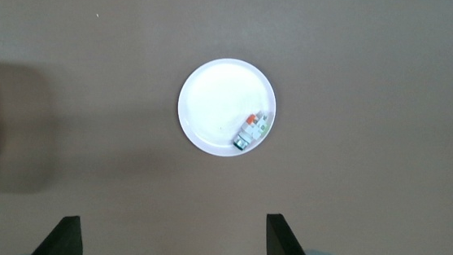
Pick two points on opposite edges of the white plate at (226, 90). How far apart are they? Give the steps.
True size: about 18.5 cm
Edge pixels: (226, 59), (226, 156)
Size in the image = 156 - 59 = 97 px
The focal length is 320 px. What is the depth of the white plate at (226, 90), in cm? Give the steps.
Depth = focal length * true size / size in the image = 320 * 18.5 / 97 = 61.0 cm
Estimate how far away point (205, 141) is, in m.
0.614
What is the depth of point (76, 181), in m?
0.626
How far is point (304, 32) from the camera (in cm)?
59.5
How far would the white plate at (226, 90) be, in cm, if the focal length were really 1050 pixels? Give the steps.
Depth = focal length * true size / size in the image = 1050 * 18.5 / 97 = 200.3 cm
